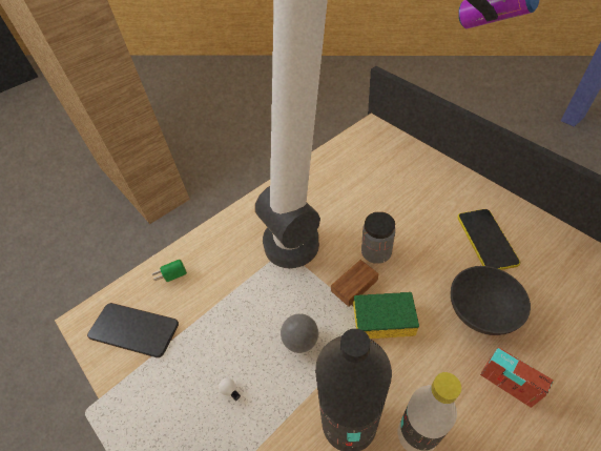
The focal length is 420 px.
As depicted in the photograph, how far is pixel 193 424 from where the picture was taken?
0.675 metres

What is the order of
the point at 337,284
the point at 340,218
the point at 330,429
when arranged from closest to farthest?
the point at 330,429
the point at 337,284
the point at 340,218

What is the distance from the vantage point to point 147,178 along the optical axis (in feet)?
6.308

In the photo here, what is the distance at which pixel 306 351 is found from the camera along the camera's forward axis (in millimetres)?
713

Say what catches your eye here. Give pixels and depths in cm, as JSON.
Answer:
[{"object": "bowl", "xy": [490, 301], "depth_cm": 76.7}, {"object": "sponge", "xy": [386, 314], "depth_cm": 72.7}, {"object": "bottle", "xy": [352, 389], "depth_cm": 44.0}, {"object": "jar", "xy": [378, 237], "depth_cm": 77.1}]

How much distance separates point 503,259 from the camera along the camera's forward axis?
2.682 feet

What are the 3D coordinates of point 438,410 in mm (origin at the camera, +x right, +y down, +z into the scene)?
(163, 218, 487)

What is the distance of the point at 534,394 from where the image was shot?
2.037ft

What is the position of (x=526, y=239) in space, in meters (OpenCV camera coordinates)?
(0.469, 0.029, 0.853)

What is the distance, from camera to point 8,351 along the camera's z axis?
1714 millimetres

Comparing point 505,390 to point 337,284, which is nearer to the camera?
point 505,390

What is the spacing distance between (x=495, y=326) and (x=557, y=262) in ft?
0.685

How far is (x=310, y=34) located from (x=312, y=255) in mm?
438

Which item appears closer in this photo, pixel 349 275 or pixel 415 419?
pixel 415 419

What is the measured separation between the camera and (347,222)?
36.04 inches

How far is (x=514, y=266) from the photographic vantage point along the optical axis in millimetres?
807

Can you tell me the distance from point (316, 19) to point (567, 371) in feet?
2.217

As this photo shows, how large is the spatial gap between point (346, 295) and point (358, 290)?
26 mm
